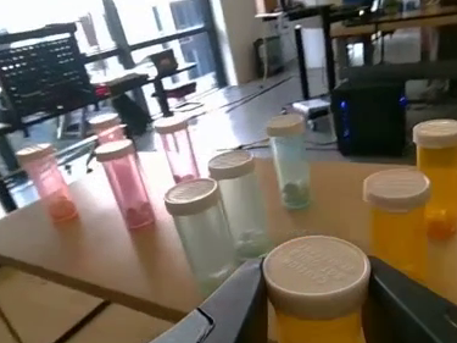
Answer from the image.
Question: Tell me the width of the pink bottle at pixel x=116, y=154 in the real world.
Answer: ~0.023 meters

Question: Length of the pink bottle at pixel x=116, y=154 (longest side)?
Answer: ~0.064 meters

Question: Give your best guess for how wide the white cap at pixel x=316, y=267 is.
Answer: ~0.024 meters

